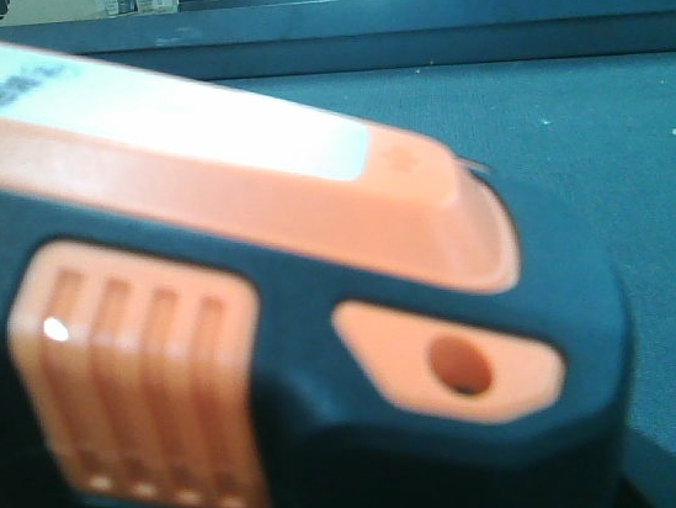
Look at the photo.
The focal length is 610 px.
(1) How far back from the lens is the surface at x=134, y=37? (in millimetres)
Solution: 702 millimetres.
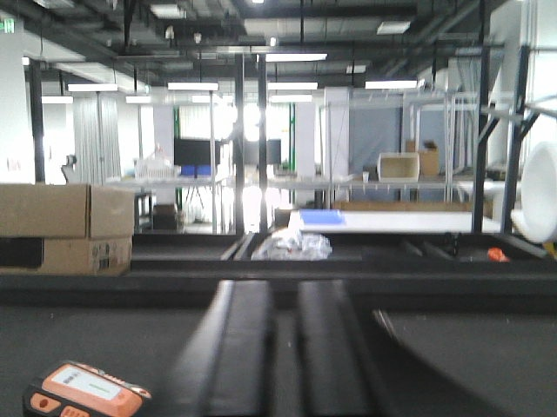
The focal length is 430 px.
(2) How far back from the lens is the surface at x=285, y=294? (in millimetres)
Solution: 985 millimetres.
